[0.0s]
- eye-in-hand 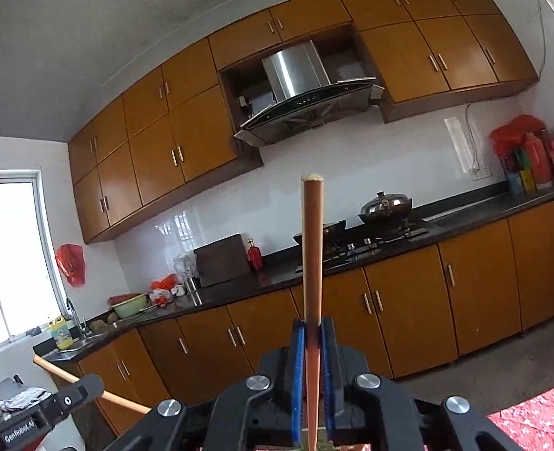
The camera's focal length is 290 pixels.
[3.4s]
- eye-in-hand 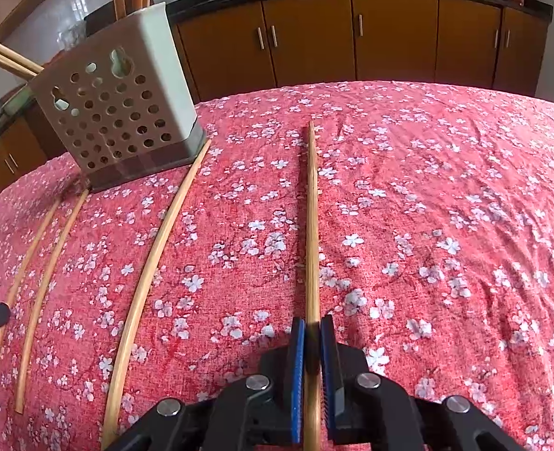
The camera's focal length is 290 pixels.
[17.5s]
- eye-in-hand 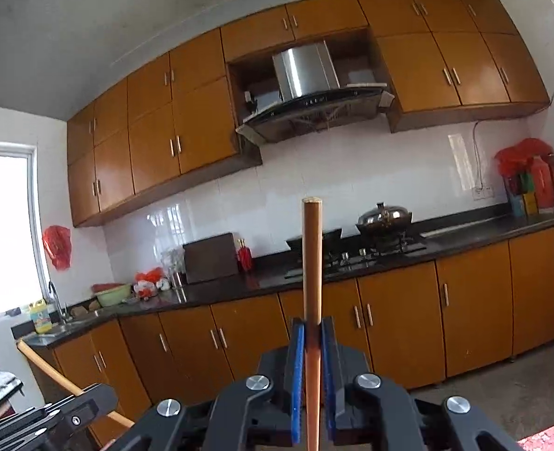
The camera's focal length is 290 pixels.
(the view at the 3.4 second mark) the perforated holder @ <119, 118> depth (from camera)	0.21 meters.
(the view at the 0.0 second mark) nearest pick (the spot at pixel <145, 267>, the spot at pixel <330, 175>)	The spot at pixel <330, 175>.
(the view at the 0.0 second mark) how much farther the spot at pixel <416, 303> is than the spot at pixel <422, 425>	1.20 meters.
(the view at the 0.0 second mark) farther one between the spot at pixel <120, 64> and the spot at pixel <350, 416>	The spot at pixel <120, 64>.
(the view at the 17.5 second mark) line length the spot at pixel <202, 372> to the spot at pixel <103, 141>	1.80 meters.
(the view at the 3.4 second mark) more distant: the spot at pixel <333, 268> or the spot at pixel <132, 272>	The spot at pixel <132, 272>.
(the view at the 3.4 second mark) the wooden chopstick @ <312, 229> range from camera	0.16 meters.
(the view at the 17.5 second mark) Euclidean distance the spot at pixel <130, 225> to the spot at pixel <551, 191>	3.11 meters.
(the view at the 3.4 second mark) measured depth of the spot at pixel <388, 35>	1.05 meters.
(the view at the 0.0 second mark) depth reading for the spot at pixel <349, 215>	1.87 meters.
